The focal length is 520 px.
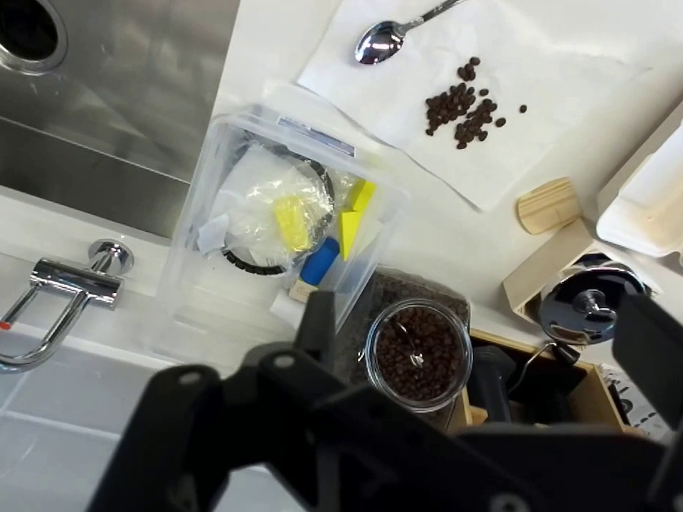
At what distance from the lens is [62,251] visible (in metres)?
0.700

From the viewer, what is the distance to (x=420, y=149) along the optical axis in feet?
1.934

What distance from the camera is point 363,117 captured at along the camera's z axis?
22.44 inches

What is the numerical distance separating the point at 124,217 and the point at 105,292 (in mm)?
111

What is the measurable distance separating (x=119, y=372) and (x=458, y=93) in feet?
1.662

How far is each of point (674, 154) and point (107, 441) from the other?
70.1 centimetres

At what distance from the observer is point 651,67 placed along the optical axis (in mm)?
520

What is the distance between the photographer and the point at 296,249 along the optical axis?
63.5cm

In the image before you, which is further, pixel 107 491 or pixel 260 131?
pixel 260 131

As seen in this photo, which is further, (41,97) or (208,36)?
(41,97)

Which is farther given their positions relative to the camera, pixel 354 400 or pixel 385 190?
pixel 385 190

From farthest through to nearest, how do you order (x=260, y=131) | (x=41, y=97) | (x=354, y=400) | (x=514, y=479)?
(x=41, y=97)
(x=260, y=131)
(x=354, y=400)
(x=514, y=479)

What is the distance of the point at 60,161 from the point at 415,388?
57.9cm

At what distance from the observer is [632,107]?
21.42 inches

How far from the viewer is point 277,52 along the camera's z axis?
53.9 cm

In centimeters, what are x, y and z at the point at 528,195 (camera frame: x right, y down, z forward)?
(22.6, -7.2, 61.5)

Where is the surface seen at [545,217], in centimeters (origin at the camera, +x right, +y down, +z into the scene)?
(25.1, -4.7, 62.8)

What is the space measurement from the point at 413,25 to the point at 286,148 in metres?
0.188

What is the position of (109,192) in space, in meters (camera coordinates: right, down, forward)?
(-0.320, -0.088, 0.746)

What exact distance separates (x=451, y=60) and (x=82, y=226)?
0.488 meters

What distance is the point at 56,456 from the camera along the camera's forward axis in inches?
21.43

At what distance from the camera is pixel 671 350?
0.125 meters

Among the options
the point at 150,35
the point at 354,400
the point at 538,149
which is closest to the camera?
the point at 354,400
